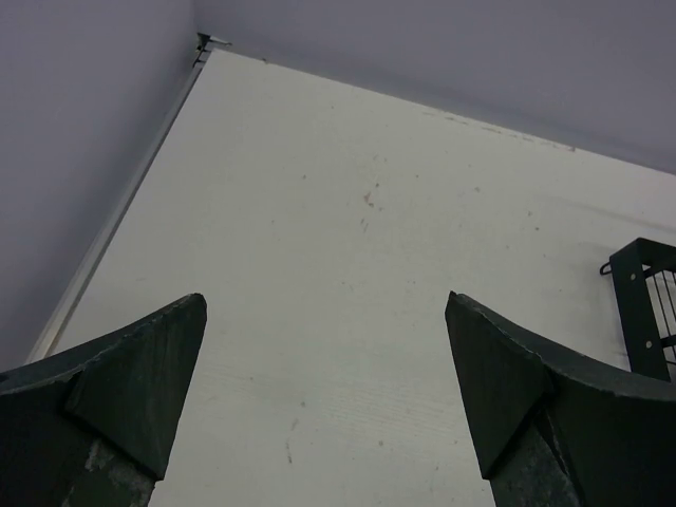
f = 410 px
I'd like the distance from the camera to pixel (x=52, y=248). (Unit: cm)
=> around 45.4 cm
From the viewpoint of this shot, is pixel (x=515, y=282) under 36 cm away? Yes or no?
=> no
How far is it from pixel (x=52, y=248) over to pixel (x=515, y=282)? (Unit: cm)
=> around 57.8 cm
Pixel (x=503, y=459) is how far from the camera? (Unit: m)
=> around 0.103 m
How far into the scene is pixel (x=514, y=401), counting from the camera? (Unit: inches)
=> around 3.7 in
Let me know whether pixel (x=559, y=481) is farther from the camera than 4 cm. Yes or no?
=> yes
